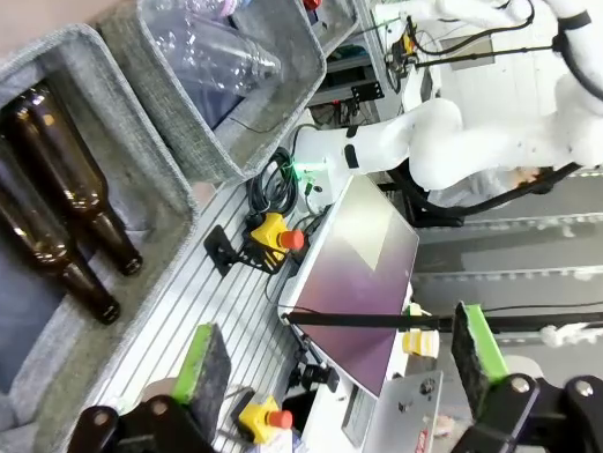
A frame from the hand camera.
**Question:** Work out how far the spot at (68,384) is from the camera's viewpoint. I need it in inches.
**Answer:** 12.0 in

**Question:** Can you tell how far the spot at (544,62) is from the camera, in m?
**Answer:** 2.563 m

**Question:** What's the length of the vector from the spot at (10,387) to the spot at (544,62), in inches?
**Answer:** 131.5 in

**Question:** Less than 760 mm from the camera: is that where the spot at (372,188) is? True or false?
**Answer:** false

